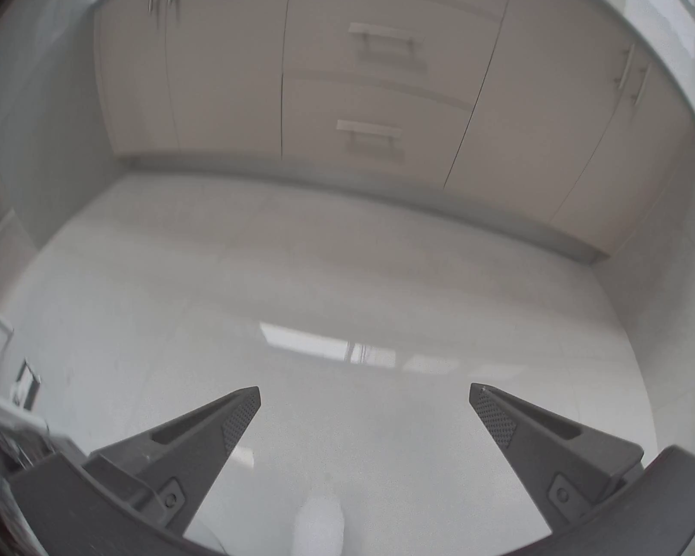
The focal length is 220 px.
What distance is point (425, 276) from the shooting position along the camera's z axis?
47.8 cm

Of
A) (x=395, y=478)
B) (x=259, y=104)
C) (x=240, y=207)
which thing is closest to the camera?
(x=395, y=478)

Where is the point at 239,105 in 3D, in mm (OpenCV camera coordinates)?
(-286, -442, 456)

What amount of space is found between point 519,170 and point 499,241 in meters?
0.25

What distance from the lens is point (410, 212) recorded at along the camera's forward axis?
2.141ft

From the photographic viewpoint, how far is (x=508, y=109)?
1.150ft

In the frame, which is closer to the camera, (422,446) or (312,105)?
(422,446)

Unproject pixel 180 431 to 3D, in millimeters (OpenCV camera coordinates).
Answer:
(-50, 45, 49)

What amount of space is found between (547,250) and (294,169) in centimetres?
94.3

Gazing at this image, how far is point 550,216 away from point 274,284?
0.79m

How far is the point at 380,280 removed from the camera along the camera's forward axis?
454 millimetres

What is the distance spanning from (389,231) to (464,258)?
0.698 ft

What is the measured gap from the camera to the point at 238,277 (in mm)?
416

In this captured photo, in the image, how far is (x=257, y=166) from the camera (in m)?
0.63

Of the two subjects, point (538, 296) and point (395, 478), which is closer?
point (395, 478)

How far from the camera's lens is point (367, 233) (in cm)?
55.4

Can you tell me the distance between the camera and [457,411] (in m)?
0.29

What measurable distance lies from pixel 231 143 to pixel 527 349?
90.6cm

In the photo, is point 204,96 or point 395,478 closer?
point 395,478

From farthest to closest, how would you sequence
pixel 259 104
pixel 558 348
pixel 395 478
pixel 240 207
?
pixel 240 207
pixel 259 104
pixel 558 348
pixel 395 478

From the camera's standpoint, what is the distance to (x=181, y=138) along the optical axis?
53.1 cm

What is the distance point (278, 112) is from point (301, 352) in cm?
55.0

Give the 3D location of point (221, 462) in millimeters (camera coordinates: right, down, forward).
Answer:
(-45, 64, 58)
